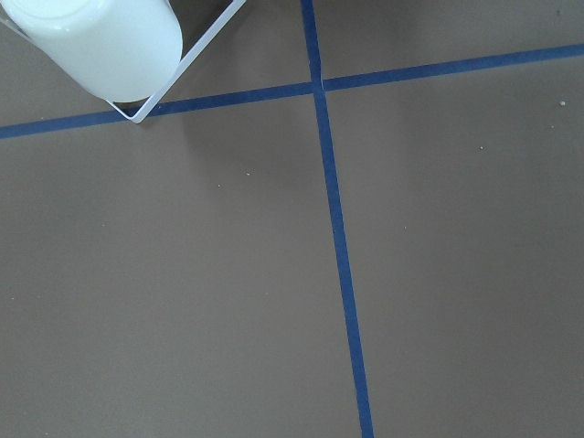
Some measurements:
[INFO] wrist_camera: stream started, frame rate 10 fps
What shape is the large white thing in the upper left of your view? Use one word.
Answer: Cylindrical
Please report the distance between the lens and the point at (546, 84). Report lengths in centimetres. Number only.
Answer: 34.9
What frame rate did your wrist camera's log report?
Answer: 10 fps
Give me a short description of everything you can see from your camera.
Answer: I see a flat brownish-grey surface crossed by dark blue lines that meet near the top of the view. In the upper left corner is a smooth white rounded object, with a thin pale V-shaped edge beside it. The rest of the surface is bare apart from a few small specks.
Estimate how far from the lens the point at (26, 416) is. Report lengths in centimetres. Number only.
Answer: 35.1
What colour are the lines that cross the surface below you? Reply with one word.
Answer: Blue
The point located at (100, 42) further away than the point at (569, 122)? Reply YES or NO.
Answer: NO.
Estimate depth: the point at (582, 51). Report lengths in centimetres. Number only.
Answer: 34.8
